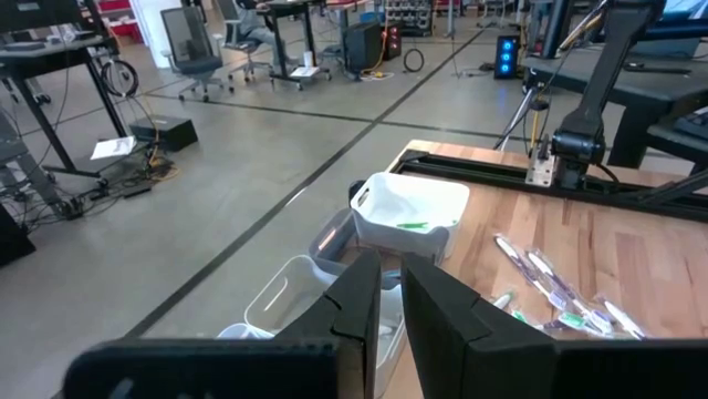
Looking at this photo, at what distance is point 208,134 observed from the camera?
3.196 meters

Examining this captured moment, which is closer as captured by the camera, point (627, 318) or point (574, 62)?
point (627, 318)

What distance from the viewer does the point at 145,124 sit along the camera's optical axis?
9.925 feet

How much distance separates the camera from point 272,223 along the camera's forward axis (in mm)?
2057

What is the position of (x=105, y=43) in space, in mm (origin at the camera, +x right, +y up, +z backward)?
(-1725, 1088, -2423)

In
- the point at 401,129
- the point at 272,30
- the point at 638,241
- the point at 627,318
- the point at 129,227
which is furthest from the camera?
the point at 272,30

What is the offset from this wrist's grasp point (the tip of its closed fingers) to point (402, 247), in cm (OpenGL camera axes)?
(6.6, -5.7, -50.0)

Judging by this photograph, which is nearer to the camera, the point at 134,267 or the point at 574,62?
the point at 574,62

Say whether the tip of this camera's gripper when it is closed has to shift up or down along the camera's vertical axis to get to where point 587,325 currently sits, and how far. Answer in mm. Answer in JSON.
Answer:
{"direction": "down", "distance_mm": 139}

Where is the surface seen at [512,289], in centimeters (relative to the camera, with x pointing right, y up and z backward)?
(23.5, -13.2, -53.8)

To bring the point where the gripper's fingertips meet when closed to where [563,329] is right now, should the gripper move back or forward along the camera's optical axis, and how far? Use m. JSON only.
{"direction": "forward", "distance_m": 0.350}

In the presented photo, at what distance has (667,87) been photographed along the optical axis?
0.794 m

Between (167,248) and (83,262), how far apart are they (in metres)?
0.471

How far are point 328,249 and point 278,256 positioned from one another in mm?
1320

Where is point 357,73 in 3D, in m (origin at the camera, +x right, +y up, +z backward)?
(0.008, 1.417, -3.928)

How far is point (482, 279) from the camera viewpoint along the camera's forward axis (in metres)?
0.572

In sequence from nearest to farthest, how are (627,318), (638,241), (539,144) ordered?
(627,318), (638,241), (539,144)

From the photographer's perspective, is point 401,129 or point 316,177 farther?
point 401,129

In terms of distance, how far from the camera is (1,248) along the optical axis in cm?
196.7

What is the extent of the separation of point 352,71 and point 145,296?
3086 mm

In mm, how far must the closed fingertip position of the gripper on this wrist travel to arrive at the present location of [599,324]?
481

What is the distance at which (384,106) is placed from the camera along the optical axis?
328.3 cm

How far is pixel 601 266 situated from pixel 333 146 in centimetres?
232.2

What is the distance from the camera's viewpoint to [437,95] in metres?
3.381

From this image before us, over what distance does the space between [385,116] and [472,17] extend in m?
3.269

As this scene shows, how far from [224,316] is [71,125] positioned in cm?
326.1

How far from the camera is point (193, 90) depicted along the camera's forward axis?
424.3 centimetres
